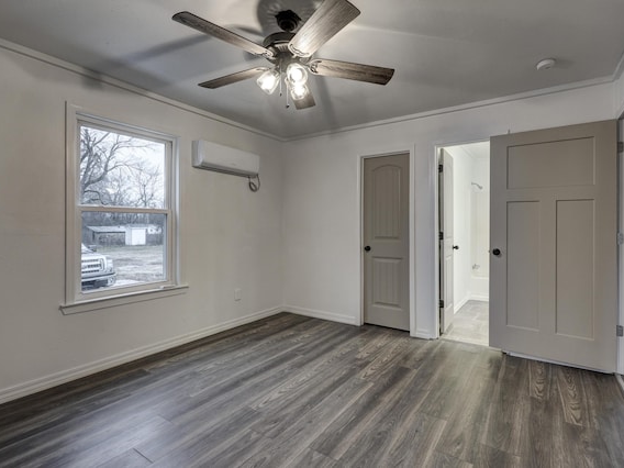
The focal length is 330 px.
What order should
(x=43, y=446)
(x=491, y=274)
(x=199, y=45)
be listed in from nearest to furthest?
(x=43, y=446), (x=199, y=45), (x=491, y=274)

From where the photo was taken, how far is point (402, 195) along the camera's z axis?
3.71 meters

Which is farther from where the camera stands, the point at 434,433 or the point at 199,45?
the point at 199,45

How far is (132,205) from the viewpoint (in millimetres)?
3065

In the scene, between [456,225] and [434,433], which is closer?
[434,433]

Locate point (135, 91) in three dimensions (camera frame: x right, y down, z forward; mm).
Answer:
(-1560, -1262, 2971)

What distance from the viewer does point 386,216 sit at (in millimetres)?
3847

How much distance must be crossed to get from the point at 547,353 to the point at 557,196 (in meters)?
1.35

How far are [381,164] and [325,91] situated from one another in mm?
1204

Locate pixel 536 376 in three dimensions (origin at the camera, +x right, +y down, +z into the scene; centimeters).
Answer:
(180, 114, 258)

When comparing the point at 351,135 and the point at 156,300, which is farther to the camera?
the point at 351,135

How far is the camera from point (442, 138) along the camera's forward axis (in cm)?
339

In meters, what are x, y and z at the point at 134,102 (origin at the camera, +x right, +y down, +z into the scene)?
(-1.57, -1.17, 2.98)

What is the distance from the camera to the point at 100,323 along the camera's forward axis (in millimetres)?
2771

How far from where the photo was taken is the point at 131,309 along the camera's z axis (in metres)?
2.99

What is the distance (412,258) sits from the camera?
141 inches

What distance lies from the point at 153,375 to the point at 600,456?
2.96 metres

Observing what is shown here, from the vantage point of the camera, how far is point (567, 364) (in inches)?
107

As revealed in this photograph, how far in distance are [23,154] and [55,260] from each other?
0.79 metres

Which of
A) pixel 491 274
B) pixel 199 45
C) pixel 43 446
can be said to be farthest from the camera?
pixel 491 274

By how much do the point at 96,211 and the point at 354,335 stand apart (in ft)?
8.97

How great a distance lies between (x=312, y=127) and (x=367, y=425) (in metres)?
3.26

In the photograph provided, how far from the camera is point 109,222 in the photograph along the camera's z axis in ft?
9.48
